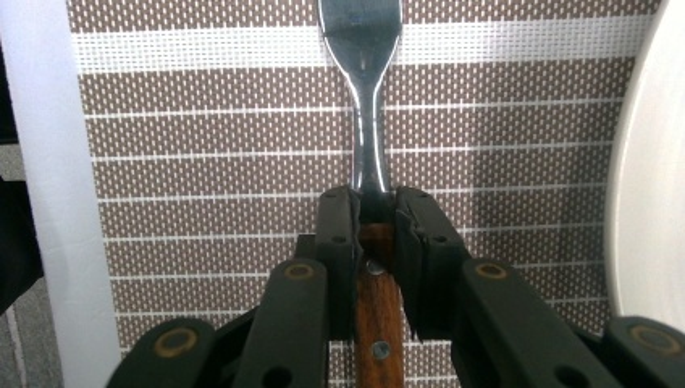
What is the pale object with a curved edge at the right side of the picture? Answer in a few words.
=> A white plate
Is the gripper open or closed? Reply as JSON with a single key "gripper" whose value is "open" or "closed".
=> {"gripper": "closed"}
Which one is closer to the lens, the surface at <319, 280> or the surface at <60, 25>, in this image?
=> The surface at <319, 280>
Determine whether the fork at pixel <367, 122> is positioned at a distance of less than 50 mm from the camera.
=> No
Are the camera and the surface at <21, 219> more than 80 mm apart?
=> Yes
Can you estimate how far the surface at <183, 217> is from the fork at pixel <367, 122>, in millimeters?
=> About 65 mm
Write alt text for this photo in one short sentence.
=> A black gripper holds a metal utensil by its wooden handle above a brown and white woven placemat.
